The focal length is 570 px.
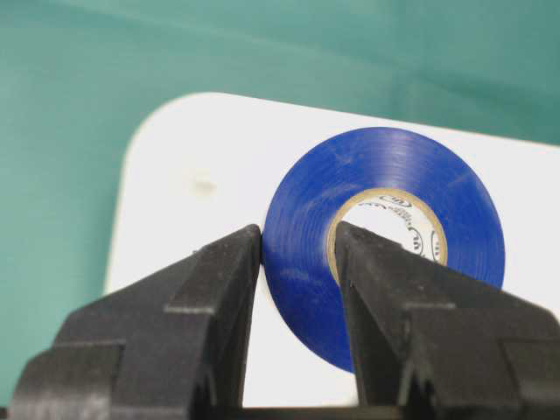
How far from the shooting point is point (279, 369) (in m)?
0.25

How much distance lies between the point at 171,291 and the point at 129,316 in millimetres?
12

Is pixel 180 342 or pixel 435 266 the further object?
pixel 435 266

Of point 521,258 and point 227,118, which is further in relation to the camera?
point 521,258

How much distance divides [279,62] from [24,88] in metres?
0.11

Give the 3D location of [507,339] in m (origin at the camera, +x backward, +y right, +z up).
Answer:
(-0.078, 0.032, -0.017)

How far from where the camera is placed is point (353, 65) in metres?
0.28

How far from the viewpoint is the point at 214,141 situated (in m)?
0.23

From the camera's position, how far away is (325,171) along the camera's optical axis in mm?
160

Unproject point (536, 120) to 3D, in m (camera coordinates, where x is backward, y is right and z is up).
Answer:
(-0.310, 0.142, 0.054)

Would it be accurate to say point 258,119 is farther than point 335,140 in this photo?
Yes

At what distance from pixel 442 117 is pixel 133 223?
16.5 centimetres

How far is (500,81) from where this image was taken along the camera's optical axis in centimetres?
30.7

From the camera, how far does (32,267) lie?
224mm

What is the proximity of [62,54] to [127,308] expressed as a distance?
0.613 ft

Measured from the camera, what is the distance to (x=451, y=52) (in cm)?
30.1

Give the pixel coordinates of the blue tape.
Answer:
(385, 236)

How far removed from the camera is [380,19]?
0.29m
